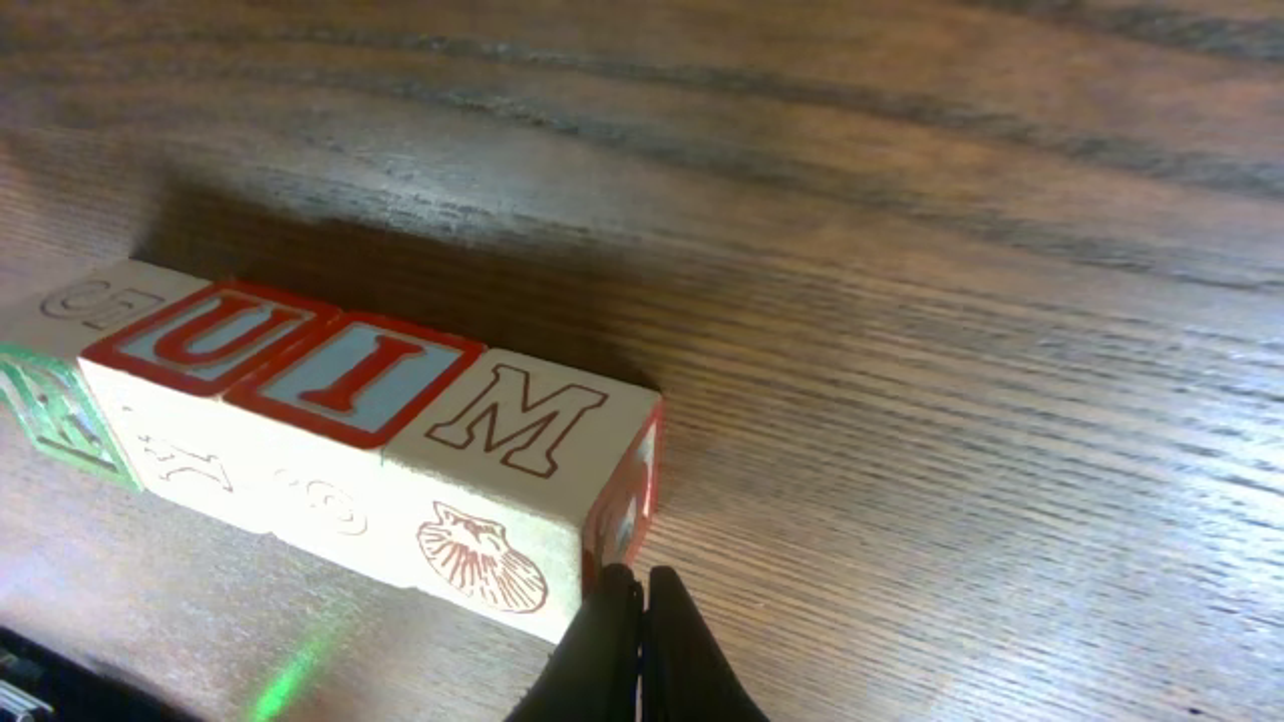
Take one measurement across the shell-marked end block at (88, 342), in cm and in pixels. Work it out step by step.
Actual size: about 3.9 cm
Opposite edges: (50, 453), (116, 263)
Size in pixels = sqrt((116 - 50)^2 + (453 - 263)^2) = 201 px
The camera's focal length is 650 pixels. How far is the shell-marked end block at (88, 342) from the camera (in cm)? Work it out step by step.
Depth = focal length * actual size / size in pixels = 650 * 3.9 / 201 = 12.6 cm
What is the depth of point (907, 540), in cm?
10.0
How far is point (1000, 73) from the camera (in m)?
0.065
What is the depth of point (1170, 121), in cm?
6.2
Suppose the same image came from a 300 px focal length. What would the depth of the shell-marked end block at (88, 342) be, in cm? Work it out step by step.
Depth = focal length * actual size / size in pixels = 300 * 3.9 / 201 = 5.8 cm
